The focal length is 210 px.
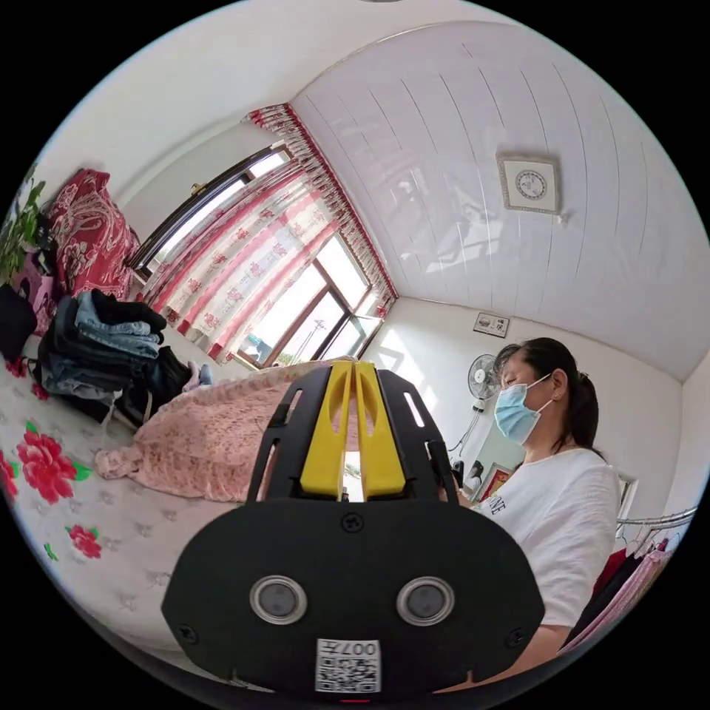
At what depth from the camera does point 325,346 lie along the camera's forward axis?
2.859m

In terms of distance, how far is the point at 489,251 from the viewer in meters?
1.707

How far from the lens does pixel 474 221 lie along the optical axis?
1.537 metres

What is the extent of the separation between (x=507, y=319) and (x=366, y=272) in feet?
6.555

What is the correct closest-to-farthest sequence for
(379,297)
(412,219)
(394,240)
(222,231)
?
(222,231) < (412,219) < (394,240) < (379,297)

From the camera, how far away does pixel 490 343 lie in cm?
224.0

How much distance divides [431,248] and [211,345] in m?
2.528

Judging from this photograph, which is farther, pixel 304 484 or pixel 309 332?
pixel 309 332

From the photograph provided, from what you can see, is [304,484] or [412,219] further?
[412,219]

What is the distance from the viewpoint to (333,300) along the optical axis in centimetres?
281.7

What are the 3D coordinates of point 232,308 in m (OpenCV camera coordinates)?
(-1.132, -0.476, 1.662)

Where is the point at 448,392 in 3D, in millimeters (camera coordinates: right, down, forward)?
(1038, 353, 2206)

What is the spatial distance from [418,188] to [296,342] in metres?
2.247

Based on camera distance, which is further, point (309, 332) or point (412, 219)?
point (309, 332)

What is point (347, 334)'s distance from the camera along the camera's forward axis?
3.035 m

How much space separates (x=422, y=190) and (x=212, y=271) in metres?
2.083

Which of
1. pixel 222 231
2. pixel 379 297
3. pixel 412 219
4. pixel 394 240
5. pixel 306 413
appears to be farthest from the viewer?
pixel 379 297

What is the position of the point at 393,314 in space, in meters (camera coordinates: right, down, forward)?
(0.567, -0.714, 3.116)

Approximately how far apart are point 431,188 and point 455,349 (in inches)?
71.89

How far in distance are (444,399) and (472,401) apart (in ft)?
1.070

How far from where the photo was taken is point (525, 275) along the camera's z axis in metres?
1.637

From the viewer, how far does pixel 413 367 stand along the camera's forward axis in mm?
2545

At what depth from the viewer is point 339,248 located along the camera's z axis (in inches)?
98.48
